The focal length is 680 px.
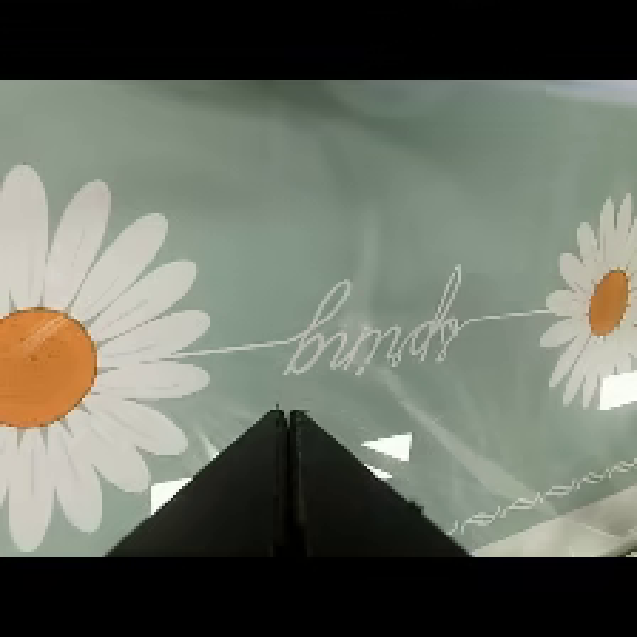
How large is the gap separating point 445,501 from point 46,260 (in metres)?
0.231

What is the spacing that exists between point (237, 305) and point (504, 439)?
0.614ft

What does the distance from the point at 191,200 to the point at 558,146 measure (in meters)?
0.196

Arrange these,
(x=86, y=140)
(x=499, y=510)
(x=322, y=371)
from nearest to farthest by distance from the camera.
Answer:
(x=86, y=140)
(x=322, y=371)
(x=499, y=510)

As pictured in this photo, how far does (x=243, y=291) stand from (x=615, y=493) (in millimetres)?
330

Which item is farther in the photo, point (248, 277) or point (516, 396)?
point (516, 396)

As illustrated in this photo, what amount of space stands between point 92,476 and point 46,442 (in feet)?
0.068

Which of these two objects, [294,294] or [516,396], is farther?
[516,396]

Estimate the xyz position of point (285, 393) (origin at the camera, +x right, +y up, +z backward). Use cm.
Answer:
(-0.4, -2.5, -26.8)

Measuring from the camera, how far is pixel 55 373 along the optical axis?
0.212 m

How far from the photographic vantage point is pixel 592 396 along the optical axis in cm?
40.4

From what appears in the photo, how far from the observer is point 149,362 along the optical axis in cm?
23.0

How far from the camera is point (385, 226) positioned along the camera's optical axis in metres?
0.277

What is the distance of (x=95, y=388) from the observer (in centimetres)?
22.1

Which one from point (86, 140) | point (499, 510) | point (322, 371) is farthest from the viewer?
point (499, 510)

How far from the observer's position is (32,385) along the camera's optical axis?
0.686 ft

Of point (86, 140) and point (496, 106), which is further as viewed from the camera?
point (496, 106)

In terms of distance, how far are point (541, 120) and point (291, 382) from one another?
0.565ft

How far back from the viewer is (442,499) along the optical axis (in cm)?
34.2

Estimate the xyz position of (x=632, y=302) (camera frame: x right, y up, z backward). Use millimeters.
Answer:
(199, 16, -405)

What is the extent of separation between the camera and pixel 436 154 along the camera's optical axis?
0.284m

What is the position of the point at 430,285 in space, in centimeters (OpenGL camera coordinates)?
(5.9, 1.9, -30.0)

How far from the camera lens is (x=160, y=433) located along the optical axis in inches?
9.42
